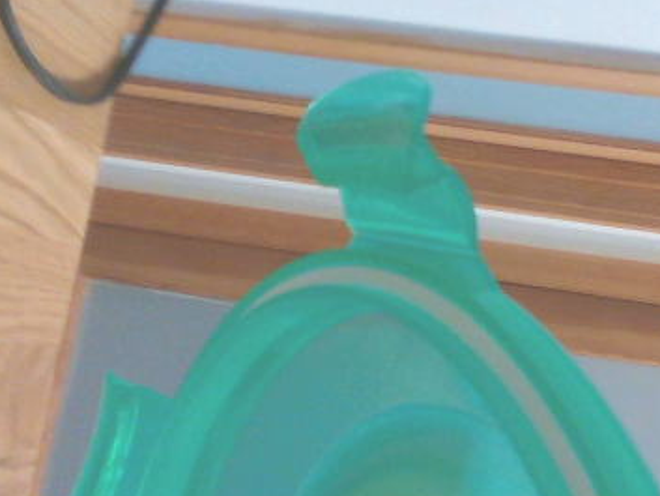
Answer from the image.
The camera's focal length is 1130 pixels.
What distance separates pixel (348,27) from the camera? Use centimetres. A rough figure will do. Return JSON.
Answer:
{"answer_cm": 83}
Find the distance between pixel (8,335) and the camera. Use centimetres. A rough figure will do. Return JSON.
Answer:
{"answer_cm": 53}
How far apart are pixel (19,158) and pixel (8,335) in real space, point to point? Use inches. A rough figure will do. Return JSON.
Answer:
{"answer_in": 3}
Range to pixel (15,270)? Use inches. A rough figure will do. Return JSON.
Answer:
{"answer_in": 21}
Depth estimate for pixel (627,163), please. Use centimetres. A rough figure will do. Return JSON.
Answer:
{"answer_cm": 140}
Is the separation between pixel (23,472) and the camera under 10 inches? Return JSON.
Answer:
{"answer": false}
